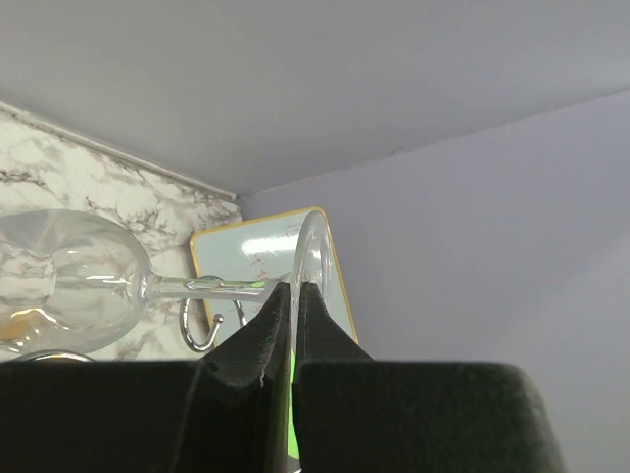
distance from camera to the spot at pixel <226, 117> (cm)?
62.8 centimetres
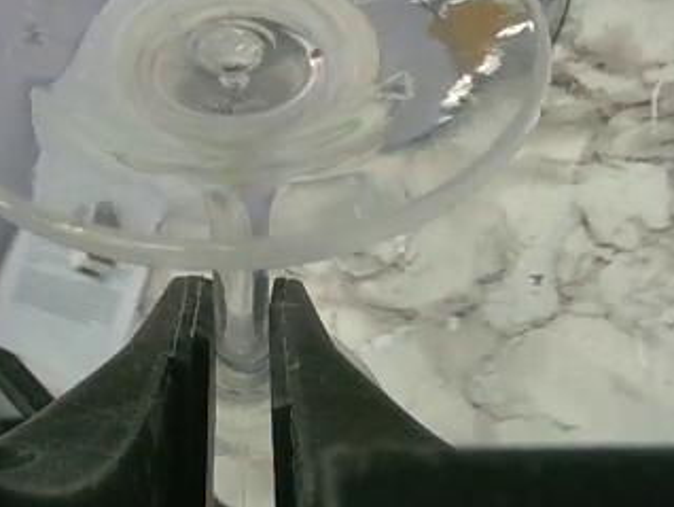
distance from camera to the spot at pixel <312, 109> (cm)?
9.4 centimetres
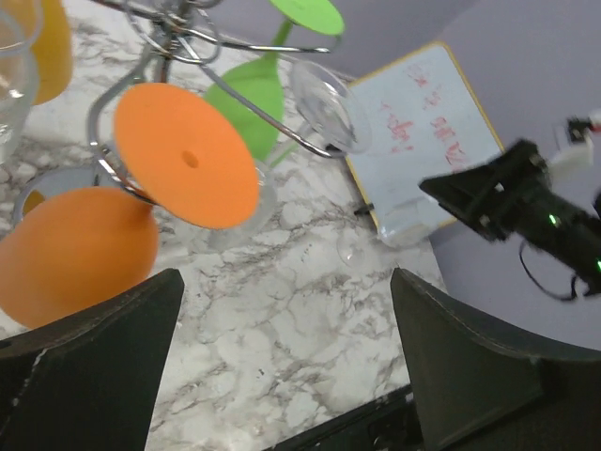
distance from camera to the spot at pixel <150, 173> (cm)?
14.5 centimetres
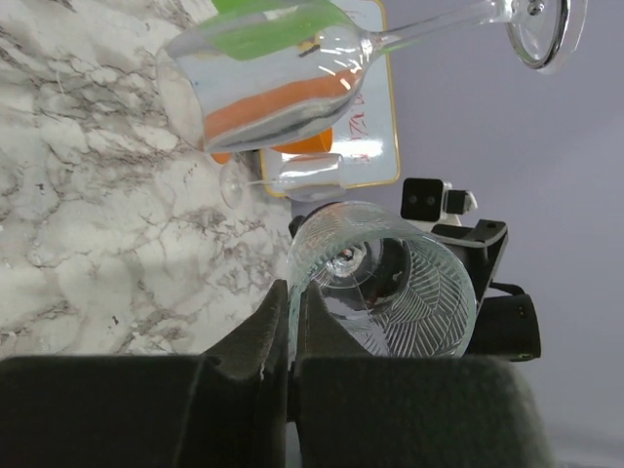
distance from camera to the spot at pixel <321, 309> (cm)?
10.8 centimetres
